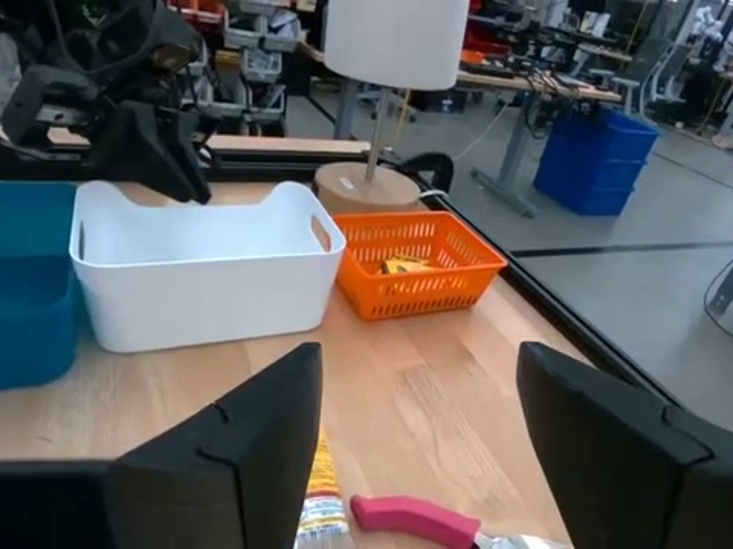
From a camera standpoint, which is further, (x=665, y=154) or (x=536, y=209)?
(x=665, y=154)

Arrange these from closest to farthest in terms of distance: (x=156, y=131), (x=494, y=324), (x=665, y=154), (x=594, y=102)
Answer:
1. (x=156, y=131)
2. (x=494, y=324)
3. (x=594, y=102)
4. (x=665, y=154)

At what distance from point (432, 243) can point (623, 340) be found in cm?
185.2

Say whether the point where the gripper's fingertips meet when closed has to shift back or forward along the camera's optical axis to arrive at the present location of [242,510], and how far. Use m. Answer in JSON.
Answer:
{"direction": "back", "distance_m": 0.048}

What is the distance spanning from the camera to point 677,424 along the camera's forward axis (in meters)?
0.067

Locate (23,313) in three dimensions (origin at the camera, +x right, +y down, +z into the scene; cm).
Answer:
(-20.2, 2.3, 29.1)

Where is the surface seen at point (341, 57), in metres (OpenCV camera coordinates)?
(-0.027, -0.232, 0.526)

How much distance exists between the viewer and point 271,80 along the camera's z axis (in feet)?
6.926

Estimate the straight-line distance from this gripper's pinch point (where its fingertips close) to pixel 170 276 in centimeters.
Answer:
27.0

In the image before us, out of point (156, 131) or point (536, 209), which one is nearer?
point (156, 131)

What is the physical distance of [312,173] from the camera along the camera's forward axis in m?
0.694

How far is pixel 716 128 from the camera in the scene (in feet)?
16.618

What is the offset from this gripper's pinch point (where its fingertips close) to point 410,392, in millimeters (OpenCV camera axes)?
(22, 73, 274)

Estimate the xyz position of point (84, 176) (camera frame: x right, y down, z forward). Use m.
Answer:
(-0.328, -0.115, 0.575)

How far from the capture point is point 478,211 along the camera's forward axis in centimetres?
297.2

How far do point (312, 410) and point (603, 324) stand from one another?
2.331 m

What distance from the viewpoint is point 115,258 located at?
17.33 inches

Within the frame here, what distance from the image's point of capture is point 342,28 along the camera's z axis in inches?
20.21

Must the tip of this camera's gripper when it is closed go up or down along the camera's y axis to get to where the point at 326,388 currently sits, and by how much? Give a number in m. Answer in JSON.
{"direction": "down", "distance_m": 0.067}

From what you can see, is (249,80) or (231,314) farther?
(249,80)

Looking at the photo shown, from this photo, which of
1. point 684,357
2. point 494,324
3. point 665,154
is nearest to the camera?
point 494,324

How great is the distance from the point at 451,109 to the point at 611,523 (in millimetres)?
4506

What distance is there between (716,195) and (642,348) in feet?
9.421

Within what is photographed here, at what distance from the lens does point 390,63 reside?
51.0cm

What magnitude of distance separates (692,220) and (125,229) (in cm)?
401.1

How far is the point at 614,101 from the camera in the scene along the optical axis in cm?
289.7

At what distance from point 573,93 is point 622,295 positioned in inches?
44.44
